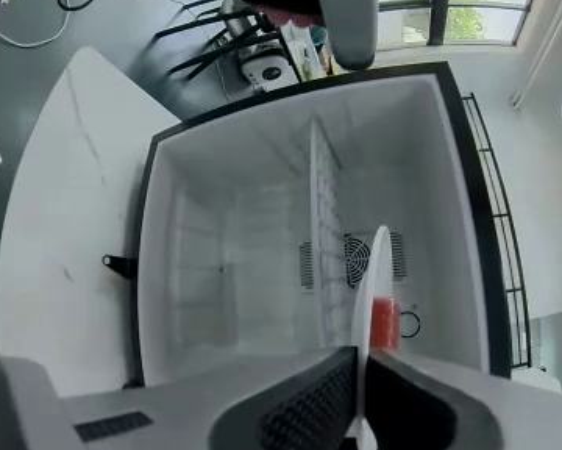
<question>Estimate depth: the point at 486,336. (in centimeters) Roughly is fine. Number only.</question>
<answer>13</answer>
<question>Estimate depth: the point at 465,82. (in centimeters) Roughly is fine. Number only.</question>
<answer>379</answer>
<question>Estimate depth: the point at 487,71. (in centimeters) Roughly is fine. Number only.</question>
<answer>334</answer>
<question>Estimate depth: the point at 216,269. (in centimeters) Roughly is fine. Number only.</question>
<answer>49</answer>
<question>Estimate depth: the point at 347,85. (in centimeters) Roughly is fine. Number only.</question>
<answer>25</answer>
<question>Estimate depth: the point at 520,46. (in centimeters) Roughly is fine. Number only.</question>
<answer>255</answer>
